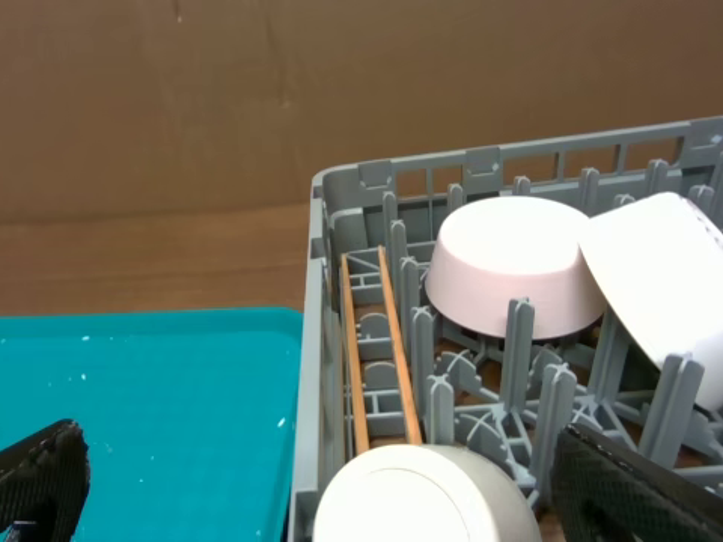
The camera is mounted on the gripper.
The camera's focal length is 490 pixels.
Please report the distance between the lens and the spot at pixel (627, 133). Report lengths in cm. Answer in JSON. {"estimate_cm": 42.4}
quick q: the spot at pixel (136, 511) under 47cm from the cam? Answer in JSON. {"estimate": true}
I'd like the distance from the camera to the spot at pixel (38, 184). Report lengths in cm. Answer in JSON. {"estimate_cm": 63.9}
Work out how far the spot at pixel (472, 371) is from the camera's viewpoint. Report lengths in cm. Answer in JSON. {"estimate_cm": 31.1}
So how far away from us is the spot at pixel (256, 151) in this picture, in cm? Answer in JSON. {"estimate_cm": 59.5}
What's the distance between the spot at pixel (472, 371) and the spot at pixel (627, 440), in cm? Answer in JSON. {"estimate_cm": 8.7}
